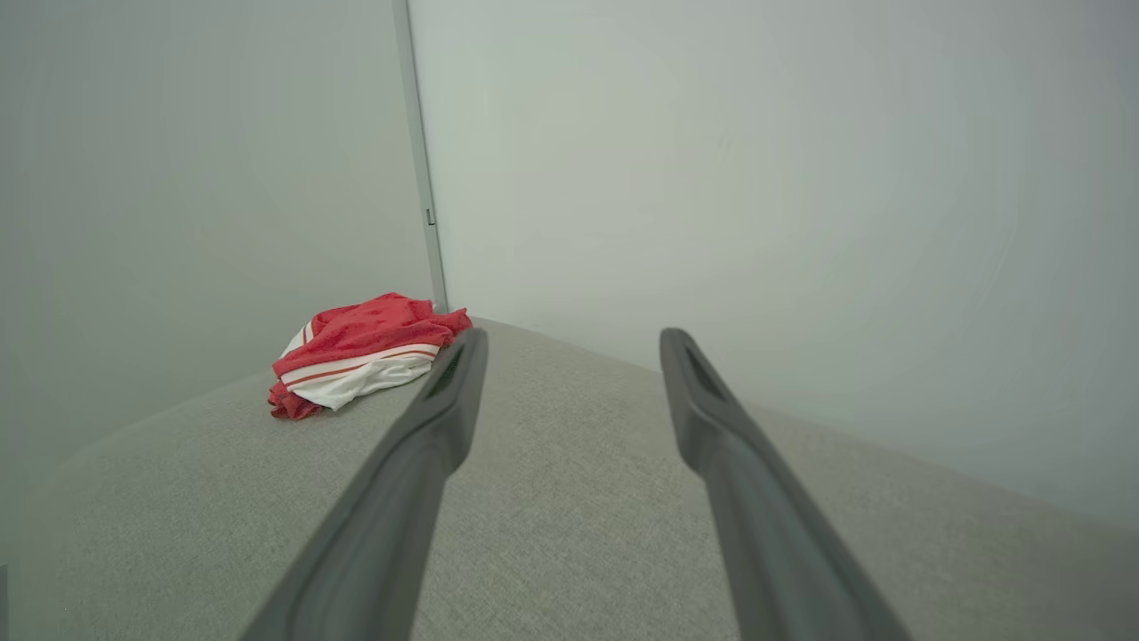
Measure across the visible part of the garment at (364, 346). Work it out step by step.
Actual size ≈ 22.3 cm
Edge pixels: (278, 380), (464, 308)
Apparent size = sqrt((464 - 278)^2 + (380 - 308)^2) = 199 px
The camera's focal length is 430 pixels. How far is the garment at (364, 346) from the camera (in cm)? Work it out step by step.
Depth = focal length * actual size / apparent size = 430 * 22.3 / 199 = 48.2 cm
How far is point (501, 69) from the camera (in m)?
0.758
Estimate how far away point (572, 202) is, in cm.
73.7
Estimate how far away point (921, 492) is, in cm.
31.5
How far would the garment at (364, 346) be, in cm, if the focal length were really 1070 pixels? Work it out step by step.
Depth = focal length * actual size / apparent size = 1070 * 22.3 / 199 = 119.9 cm
